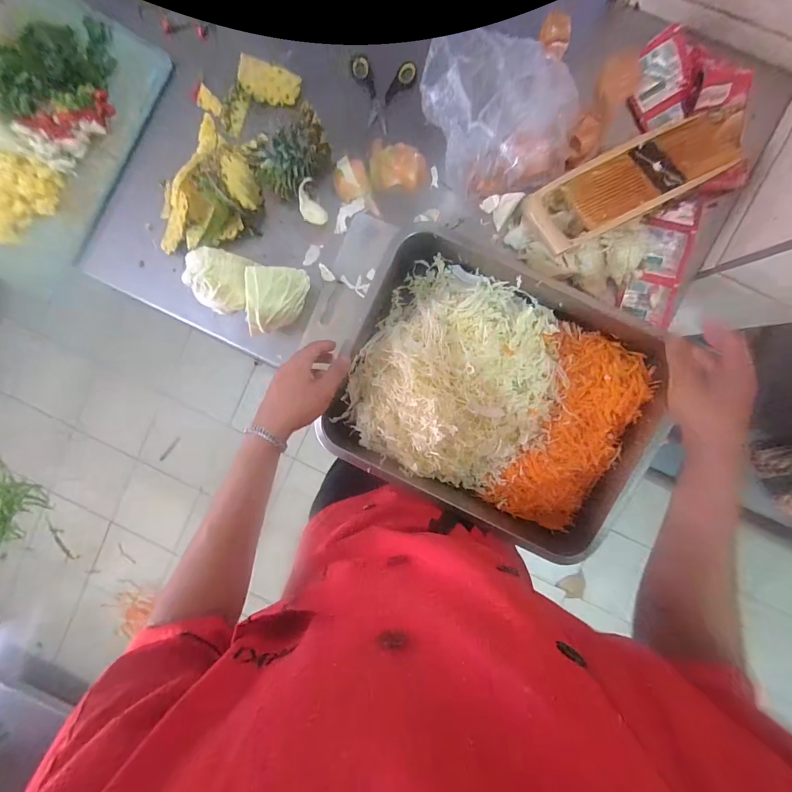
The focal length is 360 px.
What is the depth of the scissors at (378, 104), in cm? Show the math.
Edges: (354, 54), (385, 135)
True size across the line of sight ≈ 13.1 cm
Apparent size = sqrt((385 - 354)^2 + (135 - 54)^2) = 87 px
Distance = focal length * true size / apparent size = 360 * 13.1 / 87 = 54.2 cm
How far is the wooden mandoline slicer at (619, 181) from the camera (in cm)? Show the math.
Edges: (530, 226), (745, 123)
True size across the line of sight ≈ 33.3 cm
Apparent size = sqrt((745 - 530)^2 + (226 - 123)^2) = 238 px
Distance = focal length * true size / apparent size = 360 * 33.3 / 238 = 50.4 cm
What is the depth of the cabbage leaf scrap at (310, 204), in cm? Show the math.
Edges: (303, 179), (323, 225)
True size across the line of sight ≈ 7.6 cm
Apparent size = sqrt((323 - 303)^2 + (225 - 179)^2) = 50 px
Distance = focal length * true size / apparent size = 360 * 7.6 / 50 = 54.7 cm
